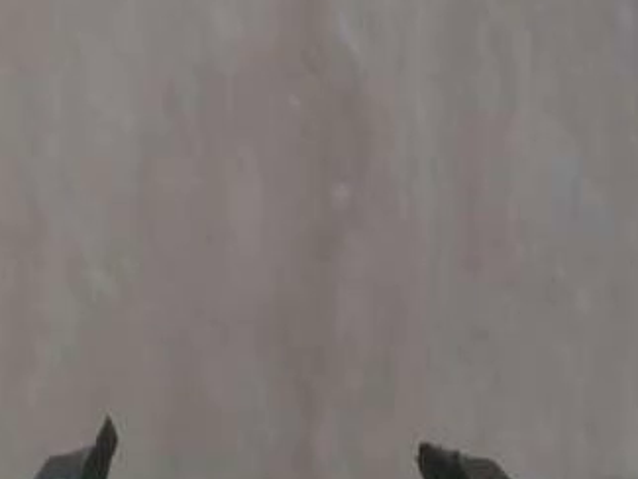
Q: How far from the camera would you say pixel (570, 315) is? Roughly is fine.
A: The depth is 41 centimeters.
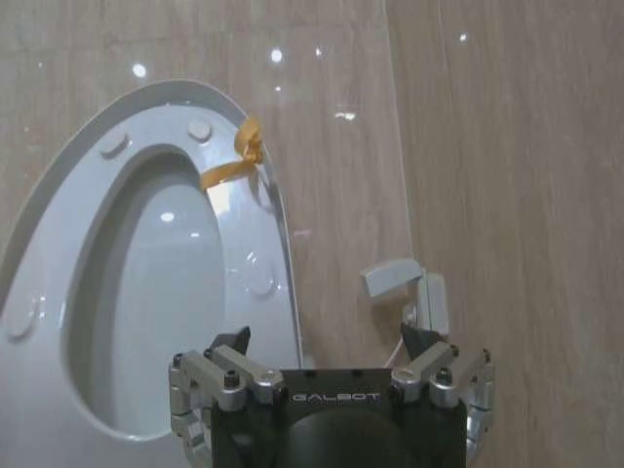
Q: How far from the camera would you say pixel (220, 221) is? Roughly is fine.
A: The depth is 42 centimeters.
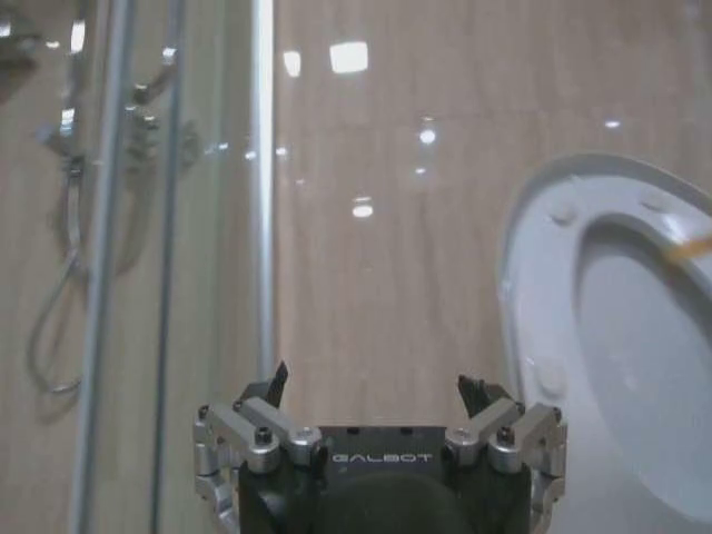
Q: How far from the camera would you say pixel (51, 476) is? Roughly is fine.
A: The depth is 77 centimeters.
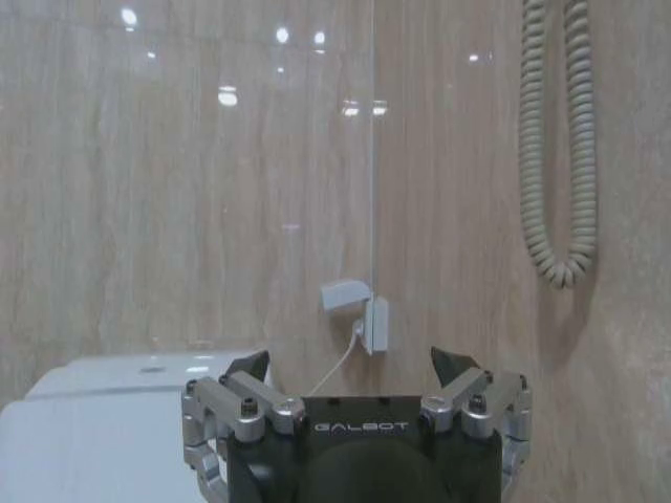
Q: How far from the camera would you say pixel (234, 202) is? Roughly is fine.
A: The depth is 87 centimeters.
